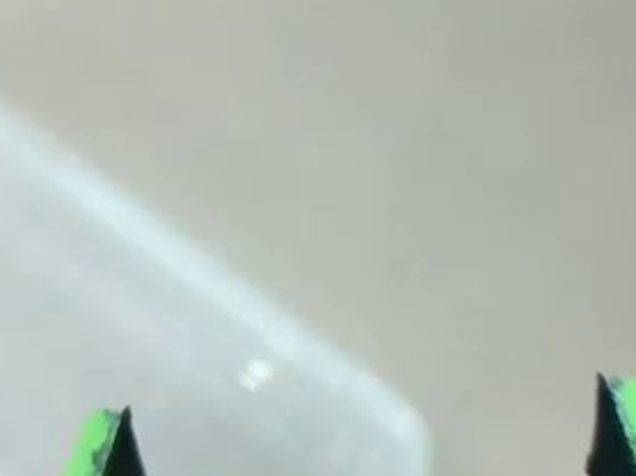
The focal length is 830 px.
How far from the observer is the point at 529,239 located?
470 millimetres

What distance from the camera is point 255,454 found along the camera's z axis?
0.445m

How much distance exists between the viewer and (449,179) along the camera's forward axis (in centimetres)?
47.2

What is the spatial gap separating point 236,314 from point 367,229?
0.087 m

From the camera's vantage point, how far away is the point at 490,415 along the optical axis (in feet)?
1.494

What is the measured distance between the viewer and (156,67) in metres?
0.471

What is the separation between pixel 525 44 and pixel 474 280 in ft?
0.486

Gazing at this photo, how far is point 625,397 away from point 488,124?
0.366 m

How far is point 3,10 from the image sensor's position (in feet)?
1.544

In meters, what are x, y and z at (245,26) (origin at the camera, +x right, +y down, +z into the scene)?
(-0.043, -0.124, 0.478)

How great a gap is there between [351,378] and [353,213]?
0.092m

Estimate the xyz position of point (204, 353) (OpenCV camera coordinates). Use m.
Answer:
(-0.062, 0.063, 0.451)

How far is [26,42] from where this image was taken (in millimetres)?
469

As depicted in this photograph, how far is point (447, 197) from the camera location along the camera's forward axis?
471mm

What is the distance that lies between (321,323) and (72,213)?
0.153 m

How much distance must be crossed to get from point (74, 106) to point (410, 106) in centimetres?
19.6

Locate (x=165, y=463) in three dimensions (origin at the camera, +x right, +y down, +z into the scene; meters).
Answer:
(-0.084, 0.124, 0.441)

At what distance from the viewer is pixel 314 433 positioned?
1.471 feet
